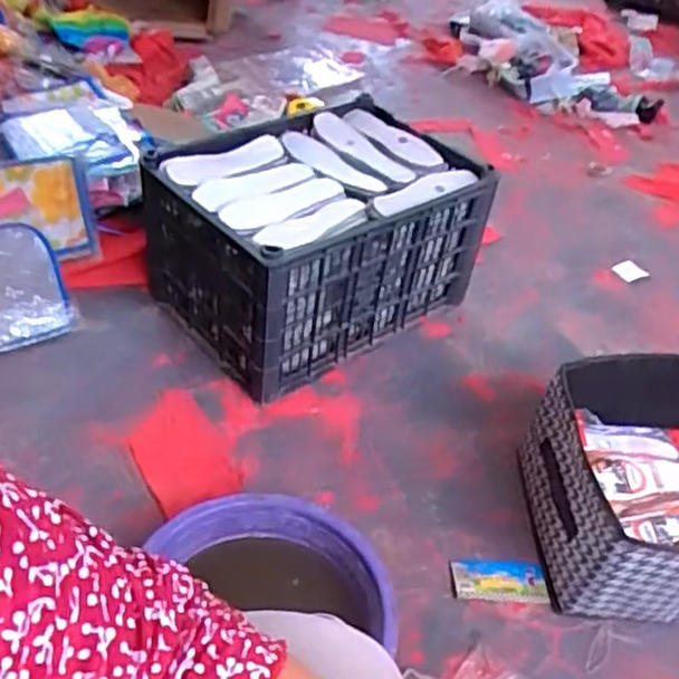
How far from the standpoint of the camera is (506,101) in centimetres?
207.4

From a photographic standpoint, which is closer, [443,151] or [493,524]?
[493,524]

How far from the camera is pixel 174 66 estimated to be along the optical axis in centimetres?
232.5

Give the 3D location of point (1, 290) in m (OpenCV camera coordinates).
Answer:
(-0.619, -0.089, 1.325)

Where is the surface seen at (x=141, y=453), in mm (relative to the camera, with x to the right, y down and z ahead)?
(-313, 181, 1140)

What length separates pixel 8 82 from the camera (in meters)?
1.827

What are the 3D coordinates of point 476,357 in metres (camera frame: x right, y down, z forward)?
(0.248, 0.033, 1.308)

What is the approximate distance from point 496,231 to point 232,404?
746 mm

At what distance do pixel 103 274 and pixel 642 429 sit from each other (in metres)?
0.989

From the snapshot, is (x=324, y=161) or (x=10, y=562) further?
(x=324, y=161)

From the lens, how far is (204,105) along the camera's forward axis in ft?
6.764

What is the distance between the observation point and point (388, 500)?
1.033m

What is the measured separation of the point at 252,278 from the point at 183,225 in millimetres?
190

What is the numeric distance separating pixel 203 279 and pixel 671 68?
1.920m

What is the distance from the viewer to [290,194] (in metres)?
1.145

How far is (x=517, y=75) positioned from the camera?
2041 millimetres

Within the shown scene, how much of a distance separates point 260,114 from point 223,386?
980mm

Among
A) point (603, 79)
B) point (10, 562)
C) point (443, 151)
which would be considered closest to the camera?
point (10, 562)

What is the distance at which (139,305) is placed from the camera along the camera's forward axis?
52.93 inches

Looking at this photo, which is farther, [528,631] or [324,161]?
[324,161]

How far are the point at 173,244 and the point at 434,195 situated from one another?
43.6 centimetres

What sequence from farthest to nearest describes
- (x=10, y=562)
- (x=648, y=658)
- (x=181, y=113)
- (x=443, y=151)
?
(x=181, y=113)
(x=443, y=151)
(x=648, y=658)
(x=10, y=562)

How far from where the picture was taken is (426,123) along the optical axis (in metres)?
2.143
